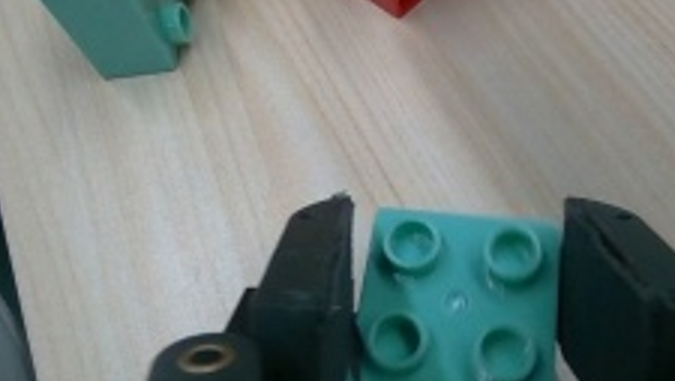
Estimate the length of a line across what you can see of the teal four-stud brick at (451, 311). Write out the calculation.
Physical span ≈ 2.8 cm
Opposite edges: (362, 304), (557, 321)
Span in the image = √((557 - 362)² + (321 - 304)²) = 196 px
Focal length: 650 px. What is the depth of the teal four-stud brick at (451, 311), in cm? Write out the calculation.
Distance = focal length · physical span / span in the image = 650 · 2.8 / 196 = 9.3 cm
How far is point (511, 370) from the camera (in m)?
0.090
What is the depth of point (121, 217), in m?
0.140
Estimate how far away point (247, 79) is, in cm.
15.4
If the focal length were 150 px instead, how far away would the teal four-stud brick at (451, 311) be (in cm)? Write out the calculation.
Distance = focal length · physical span / span in the image = 150 · 2.8 / 196 = 2.1 cm
